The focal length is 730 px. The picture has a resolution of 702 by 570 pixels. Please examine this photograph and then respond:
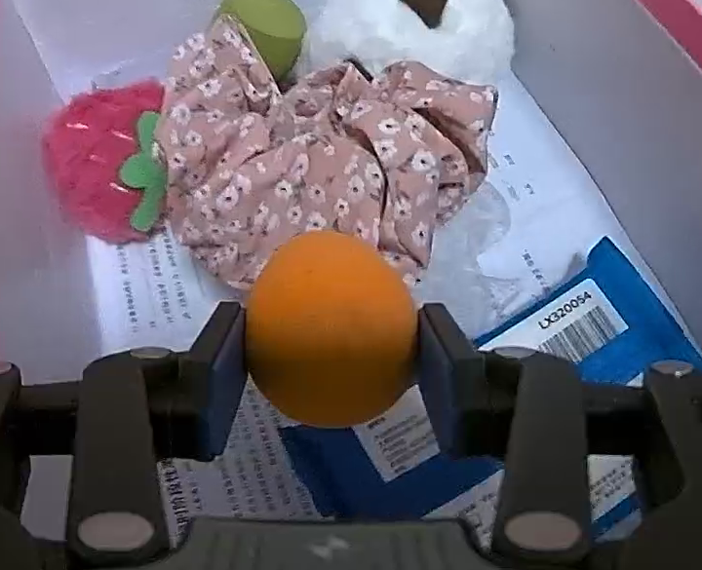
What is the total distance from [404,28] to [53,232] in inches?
5.58

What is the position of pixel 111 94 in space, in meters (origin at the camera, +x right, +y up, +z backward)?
(-0.093, 0.072, -0.265)

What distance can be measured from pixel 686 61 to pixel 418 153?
0.086 metres

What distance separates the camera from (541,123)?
0.960 feet

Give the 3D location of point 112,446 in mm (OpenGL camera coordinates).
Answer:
(-27, -20, -80)

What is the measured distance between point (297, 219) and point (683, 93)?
12.1cm

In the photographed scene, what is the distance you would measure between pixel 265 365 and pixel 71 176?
0.493ft

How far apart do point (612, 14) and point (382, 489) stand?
168 mm

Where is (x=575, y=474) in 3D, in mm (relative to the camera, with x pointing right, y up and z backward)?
(24, -21, -75)

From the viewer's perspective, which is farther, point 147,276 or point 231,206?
point 147,276

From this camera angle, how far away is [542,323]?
0.230 m

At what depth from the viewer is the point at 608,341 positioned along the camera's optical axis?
22.5 centimetres

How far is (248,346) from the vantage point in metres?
0.149

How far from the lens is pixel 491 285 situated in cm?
26.0

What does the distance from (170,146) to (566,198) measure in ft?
0.514

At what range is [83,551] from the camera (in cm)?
6.1

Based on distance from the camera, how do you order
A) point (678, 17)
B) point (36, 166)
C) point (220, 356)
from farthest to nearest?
point (36, 166) → point (678, 17) → point (220, 356)

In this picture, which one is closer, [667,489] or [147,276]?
[667,489]

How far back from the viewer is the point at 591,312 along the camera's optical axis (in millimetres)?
229

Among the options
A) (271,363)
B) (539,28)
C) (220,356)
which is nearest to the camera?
(220,356)

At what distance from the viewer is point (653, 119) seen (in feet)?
0.718

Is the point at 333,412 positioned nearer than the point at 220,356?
No

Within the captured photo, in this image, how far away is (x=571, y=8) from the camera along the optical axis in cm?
23.8
